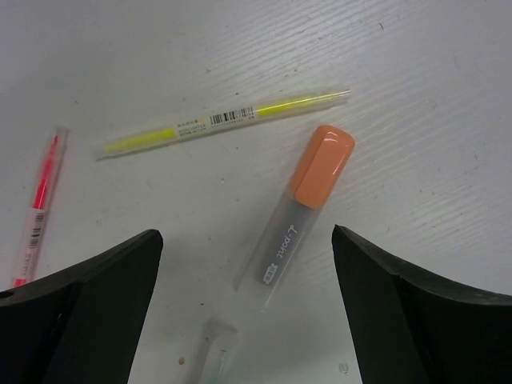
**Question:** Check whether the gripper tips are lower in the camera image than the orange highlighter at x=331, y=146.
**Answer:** yes

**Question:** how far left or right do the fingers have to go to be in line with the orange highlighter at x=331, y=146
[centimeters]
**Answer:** 4.7 to the right

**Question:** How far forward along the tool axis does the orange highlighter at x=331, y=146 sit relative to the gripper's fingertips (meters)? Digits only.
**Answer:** 0.055

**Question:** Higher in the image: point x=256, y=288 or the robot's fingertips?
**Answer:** the robot's fingertips

